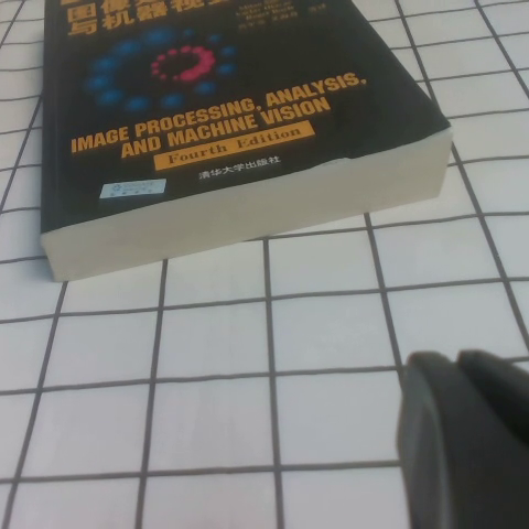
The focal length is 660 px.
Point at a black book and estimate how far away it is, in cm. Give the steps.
Location: (208, 123)
Edges: (43, 139), (450, 139)
Apparent size = 450 - 43 = 407 px
True size ≈ 20.6 cm
Distance = focal length * true size / apparent size = 660 * 20.6 / 407 = 33.4 cm
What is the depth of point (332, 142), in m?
0.308
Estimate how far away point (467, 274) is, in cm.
28.1
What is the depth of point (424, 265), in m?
0.289
